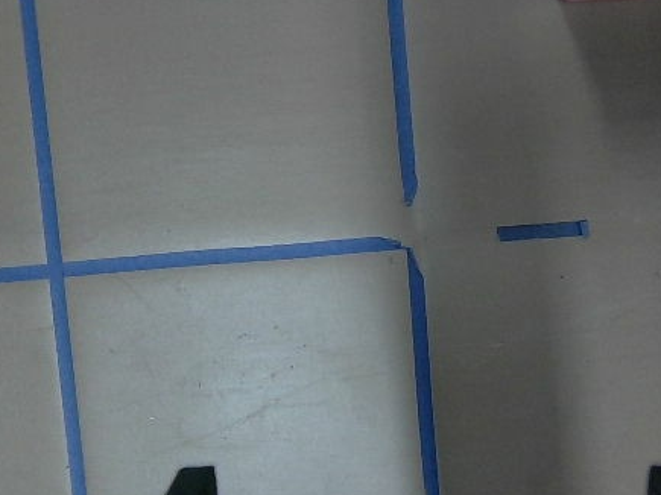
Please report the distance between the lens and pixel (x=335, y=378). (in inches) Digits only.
18.9
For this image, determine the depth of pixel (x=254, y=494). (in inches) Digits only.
19.3
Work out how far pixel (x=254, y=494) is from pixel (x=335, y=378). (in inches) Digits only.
3.8
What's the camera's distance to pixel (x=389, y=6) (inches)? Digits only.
17.8
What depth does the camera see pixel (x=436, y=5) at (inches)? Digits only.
17.7
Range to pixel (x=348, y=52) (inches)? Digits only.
18.0
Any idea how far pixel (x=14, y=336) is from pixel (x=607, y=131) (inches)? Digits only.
16.5
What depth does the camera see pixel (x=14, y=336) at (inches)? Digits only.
19.4
